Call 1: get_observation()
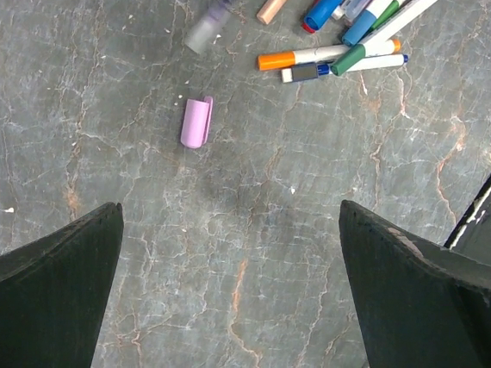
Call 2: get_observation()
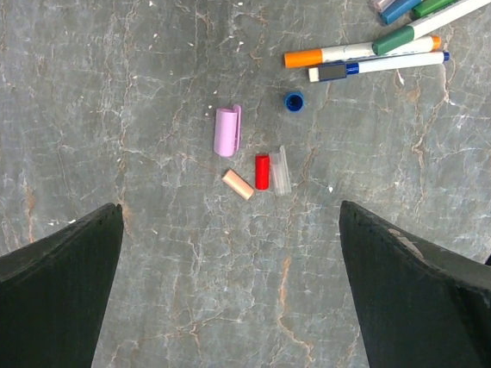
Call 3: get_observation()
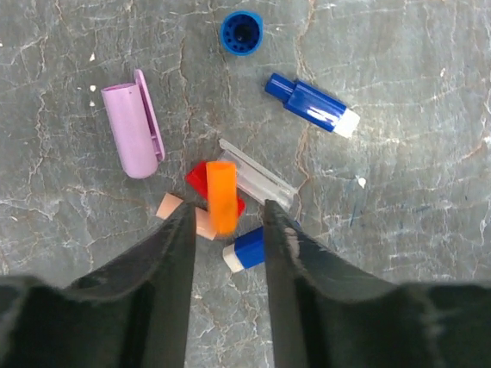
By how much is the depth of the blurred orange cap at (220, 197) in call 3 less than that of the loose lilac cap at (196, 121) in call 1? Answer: 15.4 cm.
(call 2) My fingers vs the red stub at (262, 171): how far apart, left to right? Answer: Right by 2.8 cm.
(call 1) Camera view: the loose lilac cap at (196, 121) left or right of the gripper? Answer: Left.
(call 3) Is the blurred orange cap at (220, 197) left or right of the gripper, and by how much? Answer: Left by 0.3 cm.
